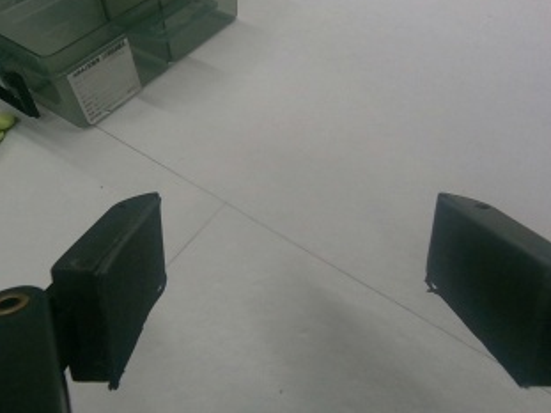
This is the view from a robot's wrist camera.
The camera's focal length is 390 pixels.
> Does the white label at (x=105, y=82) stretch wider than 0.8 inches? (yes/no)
yes
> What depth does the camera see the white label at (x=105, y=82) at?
about 7.1 inches
